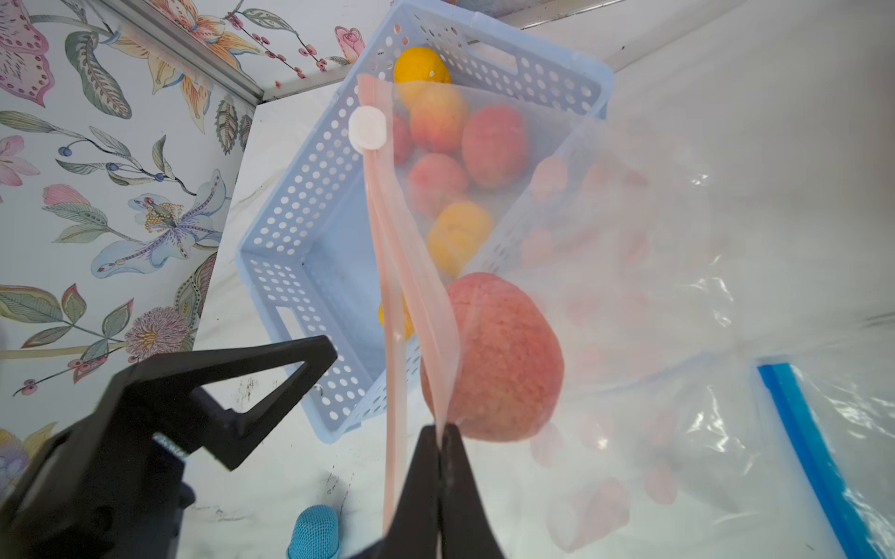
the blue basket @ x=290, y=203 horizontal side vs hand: left
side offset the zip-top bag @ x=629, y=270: right by 15 cm
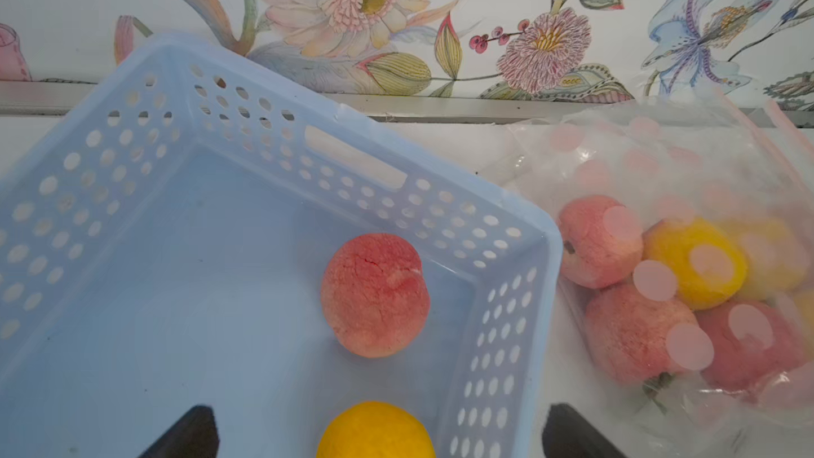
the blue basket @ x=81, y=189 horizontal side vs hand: left
